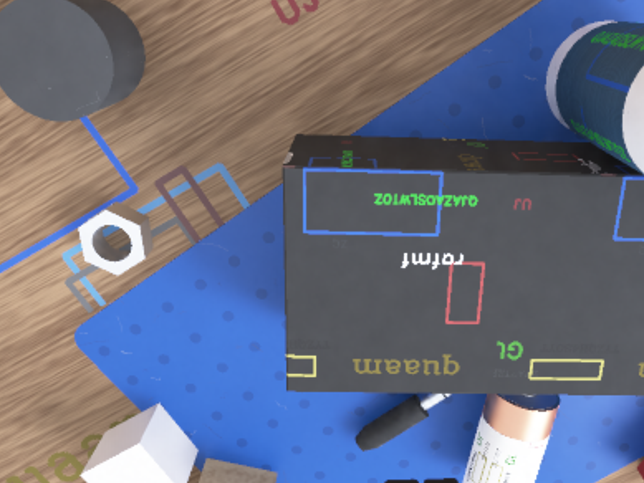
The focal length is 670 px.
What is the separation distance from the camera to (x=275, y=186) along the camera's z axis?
29.8 cm

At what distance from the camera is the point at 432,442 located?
1.107 feet

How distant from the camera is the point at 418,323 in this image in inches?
9.84

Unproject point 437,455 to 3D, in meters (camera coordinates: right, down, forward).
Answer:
(0.060, 0.111, 0.340)

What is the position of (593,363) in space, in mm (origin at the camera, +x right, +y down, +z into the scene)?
(105, 47, 252)

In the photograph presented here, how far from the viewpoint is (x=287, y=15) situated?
27.4 centimetres

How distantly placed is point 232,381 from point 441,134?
15.4 cm

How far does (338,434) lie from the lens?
33.8cm

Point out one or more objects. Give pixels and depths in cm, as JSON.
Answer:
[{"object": "battery", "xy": [509, 450], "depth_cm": 29.9}, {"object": "cube", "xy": [141, 463], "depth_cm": 30.9}, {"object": "box", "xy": [530, 273], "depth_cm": 24.1}, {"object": "cylinder", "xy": [65, 55], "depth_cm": 24.6}, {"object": "nut", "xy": [105, 250], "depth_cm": 30.5}, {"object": "plug", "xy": [396, 420], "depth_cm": 32.0}]

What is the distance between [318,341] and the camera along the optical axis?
10.02 inches

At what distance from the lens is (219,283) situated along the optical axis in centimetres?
31.3

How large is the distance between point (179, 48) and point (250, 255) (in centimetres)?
9.2

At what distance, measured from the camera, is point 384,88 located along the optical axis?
282 mm
